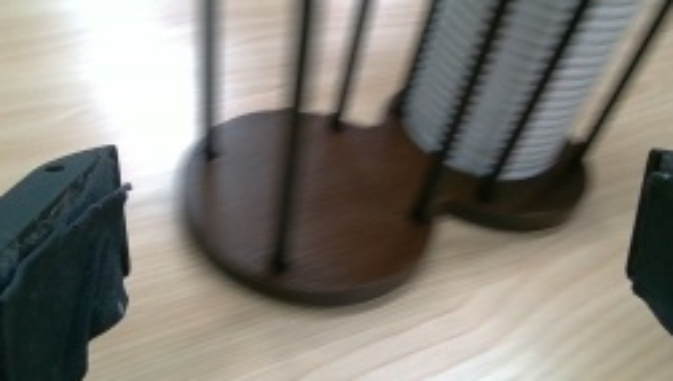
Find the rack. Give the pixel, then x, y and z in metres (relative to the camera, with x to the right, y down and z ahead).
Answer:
(312, 199), at (-0.010, 0.004, 0.235)

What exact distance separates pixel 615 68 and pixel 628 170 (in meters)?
0.127

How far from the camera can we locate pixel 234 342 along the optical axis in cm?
19.6

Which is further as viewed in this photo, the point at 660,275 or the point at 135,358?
the point at 135,358

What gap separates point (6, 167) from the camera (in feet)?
0.766

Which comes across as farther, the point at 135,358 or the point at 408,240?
the point at 408,240

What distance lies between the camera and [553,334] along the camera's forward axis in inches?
8.84

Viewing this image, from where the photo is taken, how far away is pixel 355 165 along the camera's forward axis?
10.12 inches

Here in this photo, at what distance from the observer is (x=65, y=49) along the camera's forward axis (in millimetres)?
303

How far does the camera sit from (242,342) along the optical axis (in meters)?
0.197

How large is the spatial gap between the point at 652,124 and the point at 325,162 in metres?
0.228

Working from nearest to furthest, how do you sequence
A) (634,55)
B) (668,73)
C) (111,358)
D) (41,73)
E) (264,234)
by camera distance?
(111,358)
(264,234)
(634,55)
(41,73)
(668,73)

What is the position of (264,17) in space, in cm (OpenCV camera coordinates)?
(-4.7, -11.3, 37.3)

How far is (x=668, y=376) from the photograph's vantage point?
0.220m

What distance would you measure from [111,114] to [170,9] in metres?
0.116

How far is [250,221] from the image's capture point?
0.222 meters

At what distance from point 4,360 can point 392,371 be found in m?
0.154

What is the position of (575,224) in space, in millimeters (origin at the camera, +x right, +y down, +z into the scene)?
(111, 15, 276)
